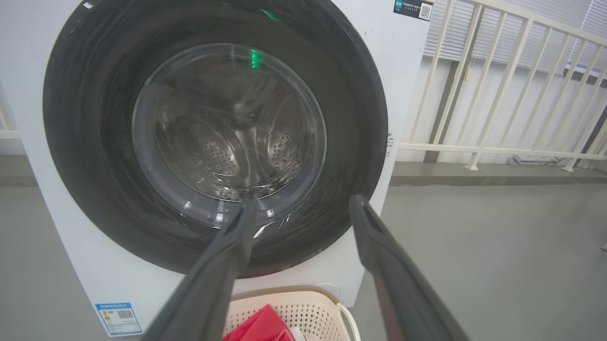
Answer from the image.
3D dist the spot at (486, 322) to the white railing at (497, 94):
49.5 inches.
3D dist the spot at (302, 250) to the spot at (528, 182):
74.4 inches.
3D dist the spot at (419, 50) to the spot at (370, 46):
2.7 inches.
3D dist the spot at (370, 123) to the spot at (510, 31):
57.7 inches.
